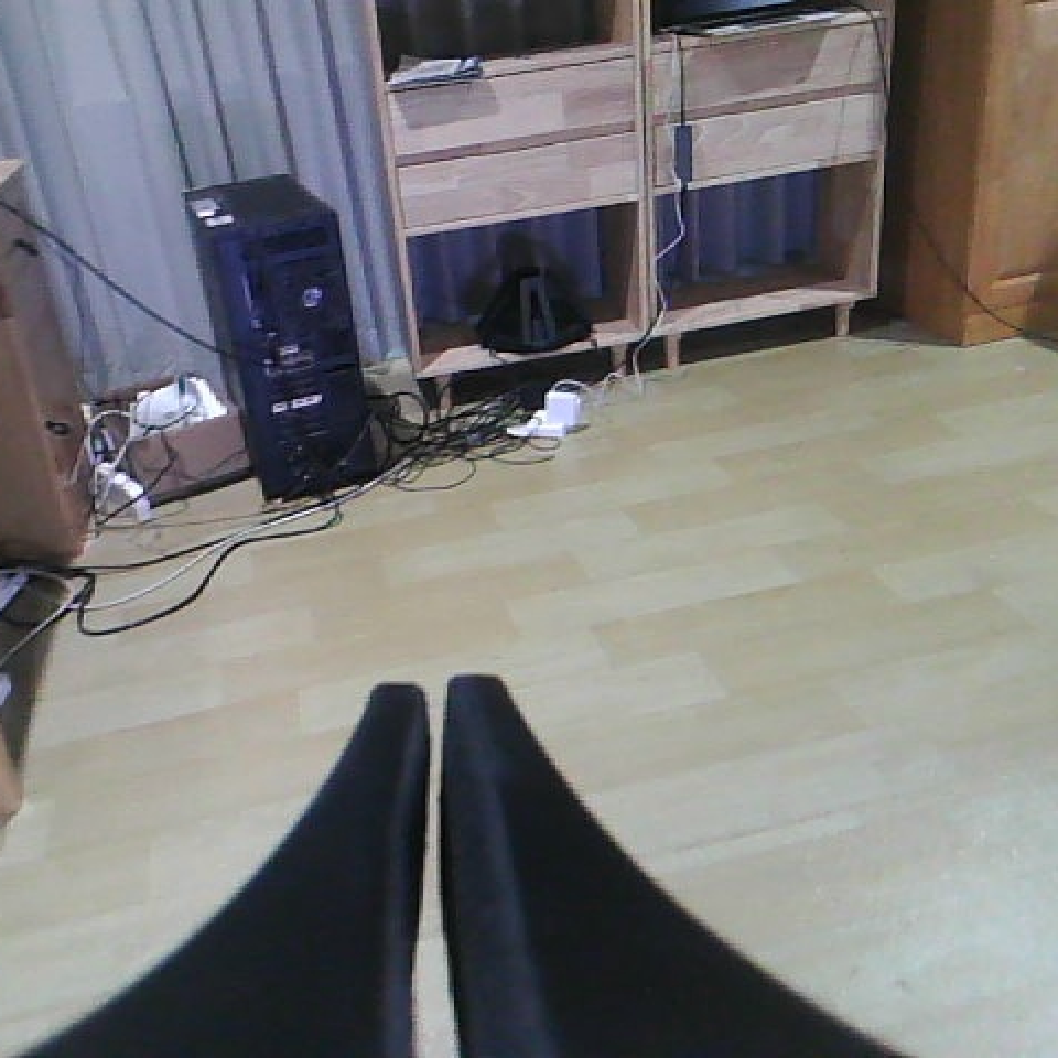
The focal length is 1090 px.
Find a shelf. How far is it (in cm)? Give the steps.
Pixel: (516, 186)
Endpoints: (393, 194), (882, 170)
Apparent size = sqrt((882 - 393)^2 + (194 - 170)^2) = 490 px
True size: about 117.4 cm
Distance = focal length * true size / apparent size = 1090 * 117.4 / 490 = 261.2 cm
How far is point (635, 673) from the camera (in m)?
1.635
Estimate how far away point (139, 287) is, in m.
2.757
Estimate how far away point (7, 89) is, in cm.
255.2
